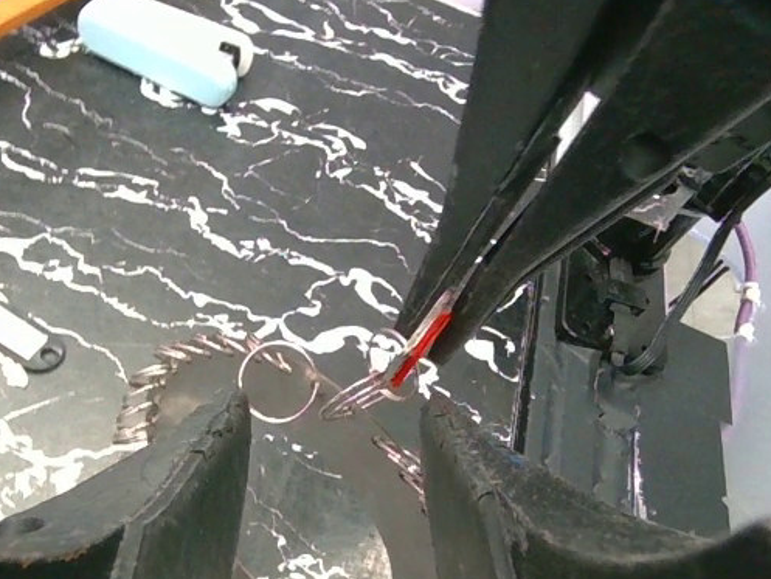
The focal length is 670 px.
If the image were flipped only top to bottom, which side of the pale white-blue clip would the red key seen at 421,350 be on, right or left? Right
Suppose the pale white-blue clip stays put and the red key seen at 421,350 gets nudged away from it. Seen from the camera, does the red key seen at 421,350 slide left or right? Right
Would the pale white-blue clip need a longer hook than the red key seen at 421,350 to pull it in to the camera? Yes
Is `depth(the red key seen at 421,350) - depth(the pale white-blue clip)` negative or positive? Negative
